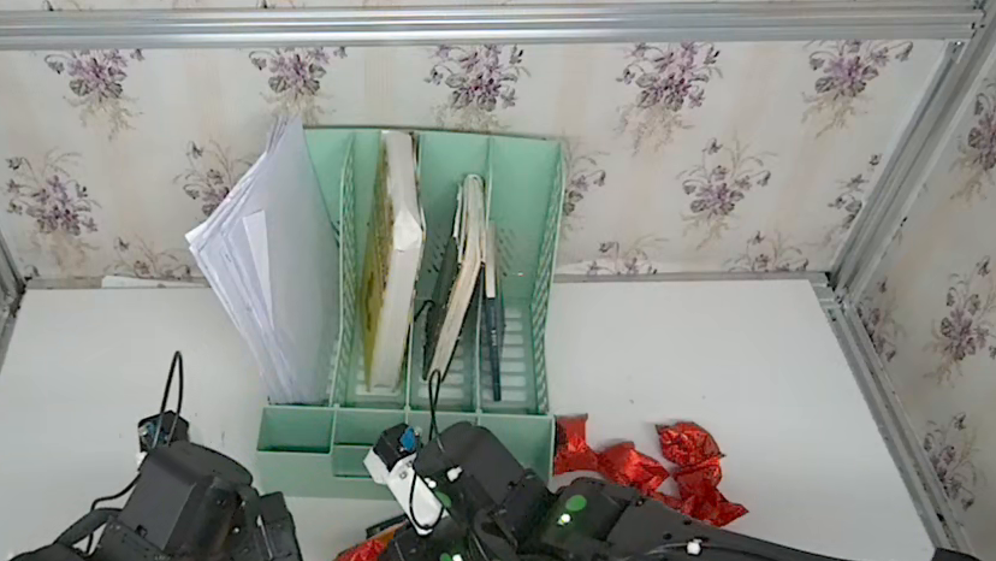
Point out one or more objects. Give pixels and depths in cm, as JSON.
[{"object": "white paper stack", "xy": [268, 246], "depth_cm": 92.0}, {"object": "white book in organizer", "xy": [398, 223], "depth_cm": 91.0}, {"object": "dark notebooks in organizer", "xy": [466, 276], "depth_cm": 97.7}]
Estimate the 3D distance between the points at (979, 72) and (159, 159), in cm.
98.4
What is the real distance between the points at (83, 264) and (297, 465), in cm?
50.1
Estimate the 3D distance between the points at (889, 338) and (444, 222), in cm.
66.1
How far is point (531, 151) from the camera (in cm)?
104.8
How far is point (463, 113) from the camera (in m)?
1.095
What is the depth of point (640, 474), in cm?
99.9
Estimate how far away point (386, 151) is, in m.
0.997
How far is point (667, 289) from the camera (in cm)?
124.5
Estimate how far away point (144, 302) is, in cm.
125.3
